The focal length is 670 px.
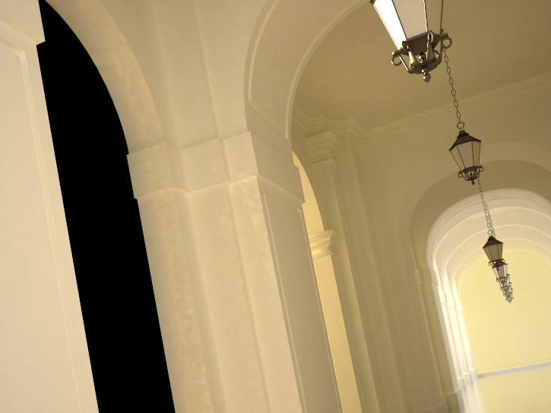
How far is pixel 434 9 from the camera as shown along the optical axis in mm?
4546

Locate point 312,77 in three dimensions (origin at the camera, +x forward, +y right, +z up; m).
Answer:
(12.00, 0.63, 2.15)

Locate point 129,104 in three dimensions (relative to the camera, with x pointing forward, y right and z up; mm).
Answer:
(6618, -1388, 948)

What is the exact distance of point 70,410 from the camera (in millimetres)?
3011

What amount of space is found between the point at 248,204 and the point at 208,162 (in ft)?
1.86

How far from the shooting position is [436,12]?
4559 mm

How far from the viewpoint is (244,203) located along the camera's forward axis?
6.56 meters

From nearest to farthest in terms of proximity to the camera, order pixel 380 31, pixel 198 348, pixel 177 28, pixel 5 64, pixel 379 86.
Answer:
pixel 5 64 < pixel 198 348 < pixel 177 28 < pixel 380 31 < pixel 379 86

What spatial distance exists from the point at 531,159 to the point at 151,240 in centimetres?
1100

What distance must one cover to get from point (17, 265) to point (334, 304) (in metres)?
9.97

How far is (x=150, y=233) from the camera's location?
21.0ft

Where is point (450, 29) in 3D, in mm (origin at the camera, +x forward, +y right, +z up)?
(11378, 2776, 2753)

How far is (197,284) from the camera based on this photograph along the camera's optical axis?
20.7 ft

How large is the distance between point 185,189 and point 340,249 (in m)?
6.96

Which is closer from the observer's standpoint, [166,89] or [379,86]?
[166,89]

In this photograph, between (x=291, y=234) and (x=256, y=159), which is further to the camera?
(x=291, y=234)

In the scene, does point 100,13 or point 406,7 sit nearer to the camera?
point 406,7

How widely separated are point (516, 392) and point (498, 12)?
39.8 ft

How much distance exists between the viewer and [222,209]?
6515 millimetres

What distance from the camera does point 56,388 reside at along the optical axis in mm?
2973

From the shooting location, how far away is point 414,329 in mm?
14038

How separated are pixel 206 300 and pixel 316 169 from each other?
753 cm

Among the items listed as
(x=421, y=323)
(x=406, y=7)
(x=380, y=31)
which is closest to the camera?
(x=406, y=7)
